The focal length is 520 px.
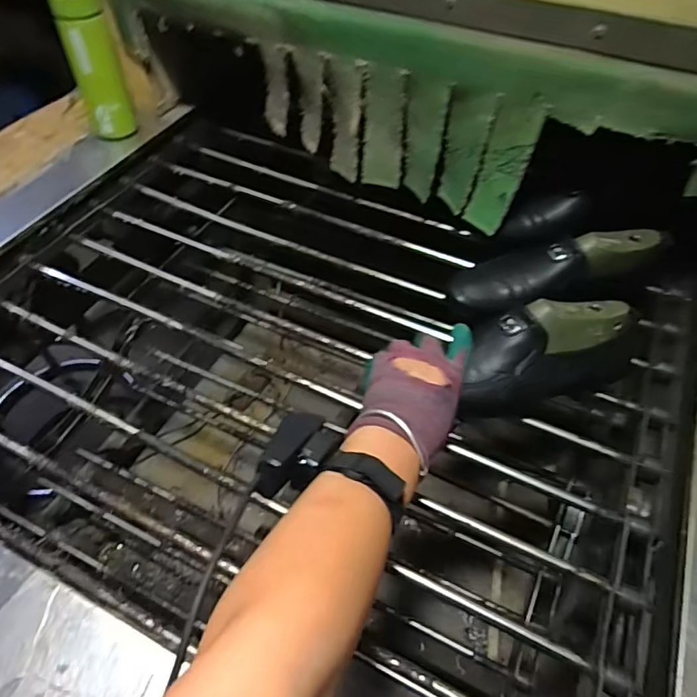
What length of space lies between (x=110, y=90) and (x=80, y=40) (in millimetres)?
84

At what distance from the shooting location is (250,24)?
63.9 centimetres

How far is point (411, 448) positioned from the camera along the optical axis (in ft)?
1.291

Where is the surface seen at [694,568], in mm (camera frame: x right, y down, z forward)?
(275, 175, 410)

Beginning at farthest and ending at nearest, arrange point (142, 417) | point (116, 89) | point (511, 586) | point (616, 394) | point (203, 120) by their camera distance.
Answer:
1. point (142, 417)
2. point (511, 586)
3. point (203, 120)
4. point (116, 89)
5. point (616, 394)

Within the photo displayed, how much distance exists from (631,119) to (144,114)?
2.296ft

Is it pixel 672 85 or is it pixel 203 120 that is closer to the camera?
pixel 672 85

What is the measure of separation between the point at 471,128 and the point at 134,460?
3.130 feet

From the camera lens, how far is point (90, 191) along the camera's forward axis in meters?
0.727

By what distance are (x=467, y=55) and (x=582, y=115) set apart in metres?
0.138

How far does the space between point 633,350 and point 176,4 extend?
69.6 centimetres

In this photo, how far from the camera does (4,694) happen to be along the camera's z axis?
34.1cm

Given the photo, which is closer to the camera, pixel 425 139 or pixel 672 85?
pixel 672 85

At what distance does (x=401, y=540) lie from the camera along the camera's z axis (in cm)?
105.5

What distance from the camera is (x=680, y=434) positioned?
0.522m

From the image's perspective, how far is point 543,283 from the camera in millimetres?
583

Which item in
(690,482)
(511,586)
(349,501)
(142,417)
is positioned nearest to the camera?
(349,501)

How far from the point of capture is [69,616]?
370 millimetres

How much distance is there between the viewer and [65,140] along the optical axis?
78.2 cm

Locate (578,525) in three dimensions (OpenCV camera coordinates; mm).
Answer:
(313, 242, 703)

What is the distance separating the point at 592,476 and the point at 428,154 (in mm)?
539

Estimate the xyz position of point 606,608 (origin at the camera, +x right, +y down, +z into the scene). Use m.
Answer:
(0.215, 0.217, 0.430)

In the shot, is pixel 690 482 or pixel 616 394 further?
pixel 616 394
